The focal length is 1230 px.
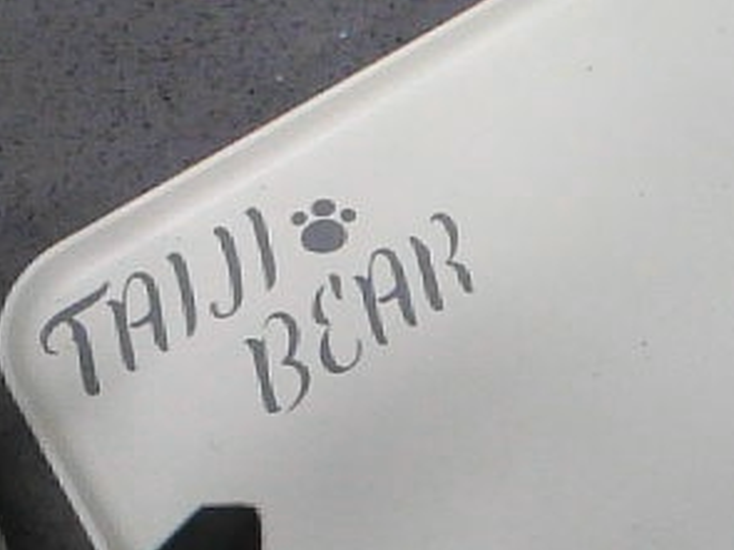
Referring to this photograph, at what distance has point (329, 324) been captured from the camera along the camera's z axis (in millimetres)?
401

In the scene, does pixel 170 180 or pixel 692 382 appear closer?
pixel 692 382

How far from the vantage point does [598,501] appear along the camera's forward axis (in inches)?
14.59

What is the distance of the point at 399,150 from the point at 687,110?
0.100 metres

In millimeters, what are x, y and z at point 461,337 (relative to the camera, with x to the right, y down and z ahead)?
(30, 20, 395)

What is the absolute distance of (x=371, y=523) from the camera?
376 millimetres

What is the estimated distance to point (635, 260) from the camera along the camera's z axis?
0.397 meters

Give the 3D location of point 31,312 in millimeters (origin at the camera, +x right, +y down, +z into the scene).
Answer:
(-106, 12, 409)

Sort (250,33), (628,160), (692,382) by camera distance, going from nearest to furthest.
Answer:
(692,382)
(628,160)
(250,33)

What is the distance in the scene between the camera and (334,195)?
415 mm

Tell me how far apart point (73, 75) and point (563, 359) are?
201mm

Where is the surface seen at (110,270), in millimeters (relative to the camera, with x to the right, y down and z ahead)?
(-83, -2, 414)

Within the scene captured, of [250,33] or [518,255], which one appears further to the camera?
[250,33]

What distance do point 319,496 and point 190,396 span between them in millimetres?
53

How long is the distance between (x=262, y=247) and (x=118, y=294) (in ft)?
0.158

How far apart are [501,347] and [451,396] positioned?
2.3 cm

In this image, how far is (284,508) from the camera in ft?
1.250

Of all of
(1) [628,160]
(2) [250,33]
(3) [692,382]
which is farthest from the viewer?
(2) [250,33]

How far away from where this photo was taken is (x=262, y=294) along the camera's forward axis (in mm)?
406

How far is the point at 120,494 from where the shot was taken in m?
0.387

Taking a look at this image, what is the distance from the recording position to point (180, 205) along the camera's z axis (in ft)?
1.374

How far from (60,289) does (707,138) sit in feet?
0.719
